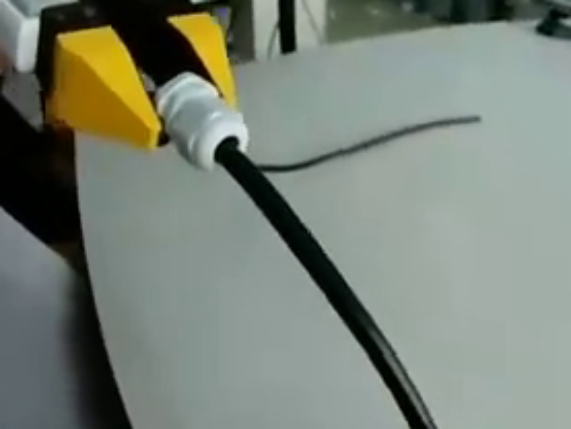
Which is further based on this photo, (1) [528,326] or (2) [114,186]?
(2) [114,186]

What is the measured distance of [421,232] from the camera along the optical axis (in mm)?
336

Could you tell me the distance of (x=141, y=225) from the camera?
381mm

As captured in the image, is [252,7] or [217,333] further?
[252,7]

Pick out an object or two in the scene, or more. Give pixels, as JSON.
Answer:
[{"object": "black cable", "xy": [337, 285]}, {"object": "white cable gland", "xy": [188, 110]}]

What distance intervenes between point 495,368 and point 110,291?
0.29 metres

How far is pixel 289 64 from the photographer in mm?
645

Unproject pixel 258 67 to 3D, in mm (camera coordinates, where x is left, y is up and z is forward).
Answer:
(51, 224, 650)

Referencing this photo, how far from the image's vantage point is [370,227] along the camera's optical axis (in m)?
0.35

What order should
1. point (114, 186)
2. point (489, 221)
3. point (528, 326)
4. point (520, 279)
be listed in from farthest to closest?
point (114, 186)
point (489, 221)
point (520, 279)
point (528, 326)

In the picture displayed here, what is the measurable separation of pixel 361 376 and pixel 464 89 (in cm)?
44.8

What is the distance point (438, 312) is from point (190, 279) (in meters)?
0.18

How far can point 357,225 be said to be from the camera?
0.35 meters

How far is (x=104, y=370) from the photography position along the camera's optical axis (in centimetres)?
28.9

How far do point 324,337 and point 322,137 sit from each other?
0.825ft

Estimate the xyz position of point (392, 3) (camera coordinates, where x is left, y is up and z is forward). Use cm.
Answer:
(-89.1, 203.0, 373.9)

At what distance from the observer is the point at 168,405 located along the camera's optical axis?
9.70 inches

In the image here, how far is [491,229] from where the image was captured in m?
0.33
